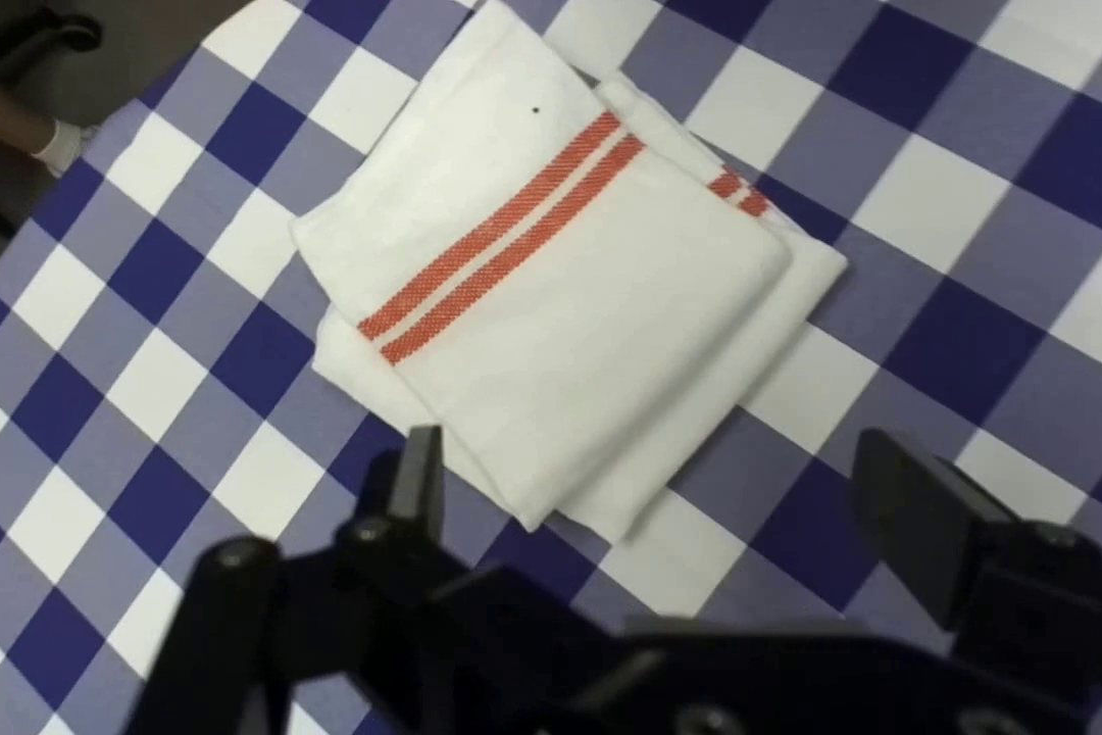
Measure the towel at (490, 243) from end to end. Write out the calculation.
Real size ~ 18.2 cm
Edge pixels: (378, 145), (667, 396)
Apparent size = sqrt((667 - 378)**2 + (396 - 145)**2) = 383 px
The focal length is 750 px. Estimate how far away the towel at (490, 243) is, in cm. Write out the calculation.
Distance = focal length * real size / apparent size = 750 * 18.2 / 383 = 35.6 cm
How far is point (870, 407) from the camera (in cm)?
29.5
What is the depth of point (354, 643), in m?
0.113
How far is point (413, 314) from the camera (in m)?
0.345
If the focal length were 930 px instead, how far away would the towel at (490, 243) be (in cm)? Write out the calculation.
Distance = focal length * real size / apparent size = 930 * 18.2 / 383 = 44.2 cm
